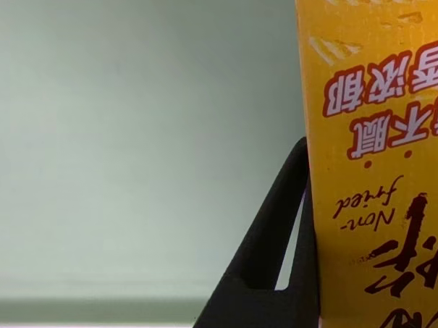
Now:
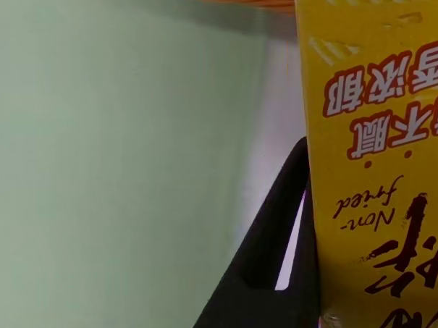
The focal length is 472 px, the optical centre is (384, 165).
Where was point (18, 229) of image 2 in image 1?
[278, 113]
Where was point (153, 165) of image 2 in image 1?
out of view
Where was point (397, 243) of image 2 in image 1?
moved
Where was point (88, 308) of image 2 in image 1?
hidden
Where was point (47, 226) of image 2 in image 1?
hidden
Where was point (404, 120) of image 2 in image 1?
moved
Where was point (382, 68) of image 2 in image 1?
moved
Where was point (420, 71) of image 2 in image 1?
moved
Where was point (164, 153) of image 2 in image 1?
out of view
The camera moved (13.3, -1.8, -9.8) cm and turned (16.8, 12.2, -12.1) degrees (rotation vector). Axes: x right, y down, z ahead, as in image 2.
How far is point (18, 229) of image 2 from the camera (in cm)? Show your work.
Same point in image 1: (278, 113)
Lens distortion: too large to triangulate
Depth ~ 27.2 cm
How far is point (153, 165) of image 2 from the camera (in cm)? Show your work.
Same point in image 1: out of view, so can't triangulate
Depth ~ 27.0 cm
